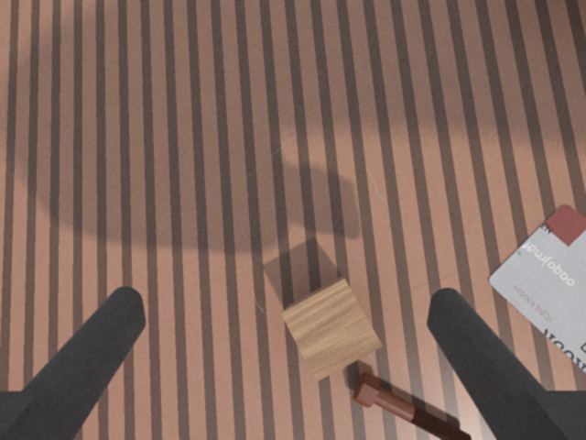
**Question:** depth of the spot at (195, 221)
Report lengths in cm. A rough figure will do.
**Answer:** About 18 cm

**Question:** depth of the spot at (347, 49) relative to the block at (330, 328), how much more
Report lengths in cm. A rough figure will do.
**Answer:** About 5 cm

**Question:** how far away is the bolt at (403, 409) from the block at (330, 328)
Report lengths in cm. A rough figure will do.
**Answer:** About 5 cm

